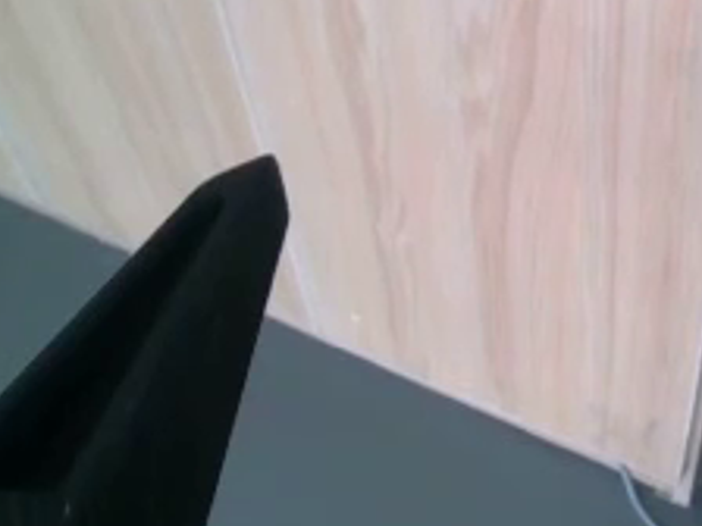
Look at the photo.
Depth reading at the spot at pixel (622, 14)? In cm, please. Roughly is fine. about 59 cm
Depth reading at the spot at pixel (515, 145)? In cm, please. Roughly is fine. about 72 cm
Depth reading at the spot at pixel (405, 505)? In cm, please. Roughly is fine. about 104 cm
